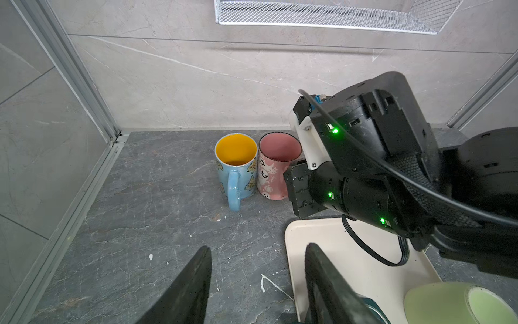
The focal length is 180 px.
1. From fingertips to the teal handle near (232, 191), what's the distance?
approx 22.7 centimetres
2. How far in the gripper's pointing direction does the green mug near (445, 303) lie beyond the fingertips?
Close to 7.3 centimetres.
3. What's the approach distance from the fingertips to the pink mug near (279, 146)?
29.4 centimetres in the pointing direction.
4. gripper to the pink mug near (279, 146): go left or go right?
Right.
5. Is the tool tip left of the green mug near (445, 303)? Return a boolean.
True
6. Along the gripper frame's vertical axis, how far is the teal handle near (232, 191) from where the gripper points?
Move the gripper 11.0 centimetres down.
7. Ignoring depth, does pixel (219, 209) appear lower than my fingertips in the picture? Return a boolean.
False.
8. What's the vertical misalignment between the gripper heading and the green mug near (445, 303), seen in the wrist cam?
Jog 19.7 centimetres down.
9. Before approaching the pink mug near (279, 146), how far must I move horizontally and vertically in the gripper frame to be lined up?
Move 4.9 centimetres right and 7.5 centimetres down.
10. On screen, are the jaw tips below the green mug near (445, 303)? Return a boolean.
False.
